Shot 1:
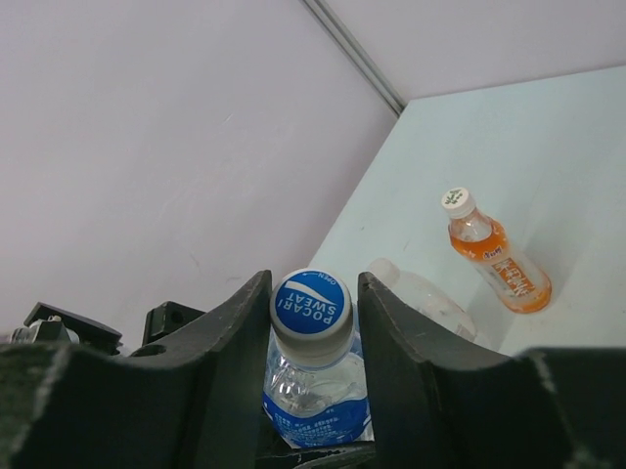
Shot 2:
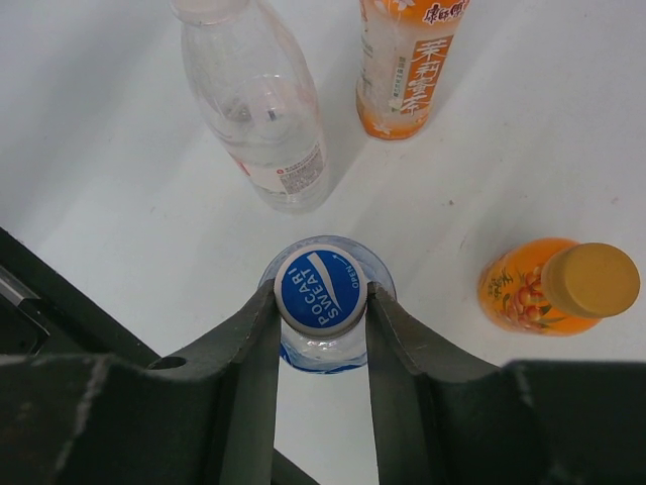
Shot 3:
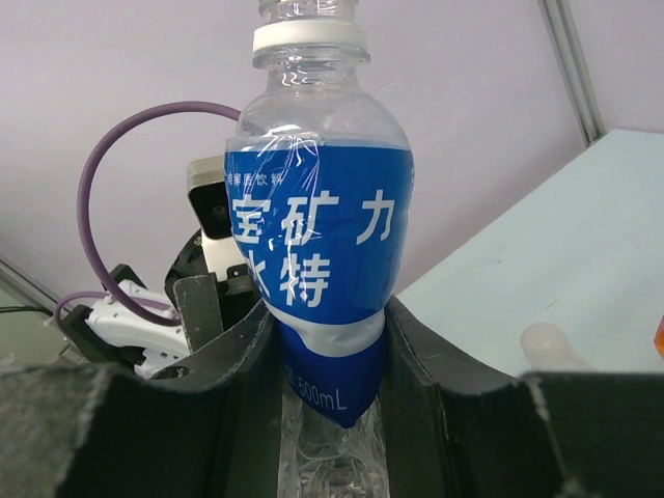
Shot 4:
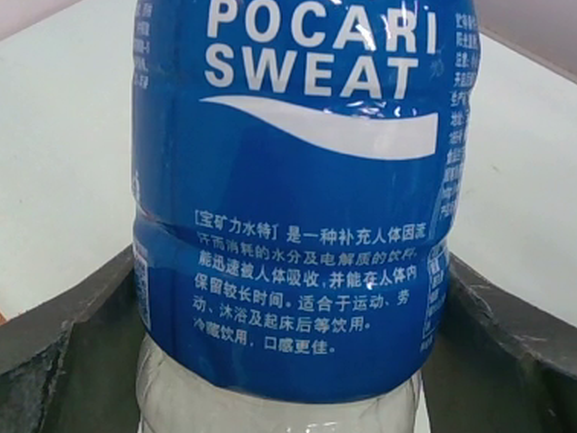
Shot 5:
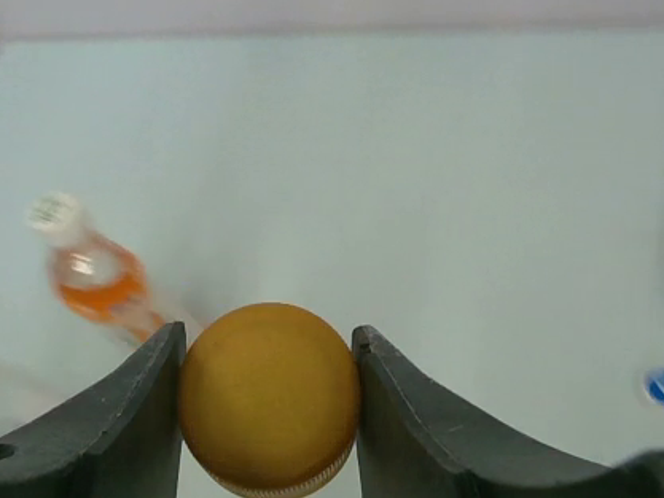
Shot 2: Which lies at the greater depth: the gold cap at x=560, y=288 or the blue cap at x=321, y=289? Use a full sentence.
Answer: Between the gold cap at x=560, y=288 and the blue cap at x=321, y=289, the more distant from the lens is the gold cap.
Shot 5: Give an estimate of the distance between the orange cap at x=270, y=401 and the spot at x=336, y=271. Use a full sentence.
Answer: The segment joining the orange cap at x=270, y=401 and the spot at x=336, y=271 has a length of 42.1 cm.
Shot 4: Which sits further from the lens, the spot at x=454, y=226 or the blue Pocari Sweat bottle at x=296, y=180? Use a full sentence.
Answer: Of the blue Pocari Sweat bottle at x=296, y=180 and the spot at x=454, y=226, the one sitting further away is the spot at x=454, y=226.
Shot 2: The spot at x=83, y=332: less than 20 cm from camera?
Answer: no
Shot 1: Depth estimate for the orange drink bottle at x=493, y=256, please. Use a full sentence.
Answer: The orange drink bottle at x=493, y=256 has a depth from the camera of 40.0 cm.
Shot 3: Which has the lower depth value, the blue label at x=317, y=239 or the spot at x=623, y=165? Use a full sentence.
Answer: Looking at the blue label at x=317, y=239 and the spot at x=623, y=165, the camera sits closer to the blue label at x=317, y=239.
